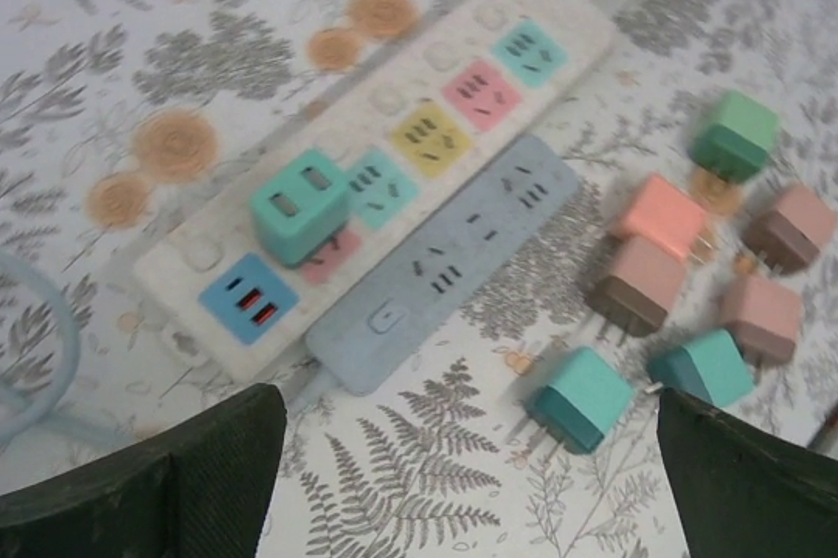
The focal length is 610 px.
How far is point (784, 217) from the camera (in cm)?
37.0
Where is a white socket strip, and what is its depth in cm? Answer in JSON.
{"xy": [438, 89], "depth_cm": 33.2}
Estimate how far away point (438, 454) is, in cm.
32.4
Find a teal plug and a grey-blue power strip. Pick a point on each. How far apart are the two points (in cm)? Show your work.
Teal plug: at (301, 205), depth: about 25.6 cm
Grey-blue power strip: at (446, 259), depth: about 31.6 cm
Gap across the image: about 6.2 cm
Depth gap = 31.6 - 25.6 = 6.0 cm
Distance = sqrt(gap across the image^2 + depth gap^2) = sqrt(6.2^2 + 6.0^2) = 8.6 cm
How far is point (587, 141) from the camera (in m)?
0.381
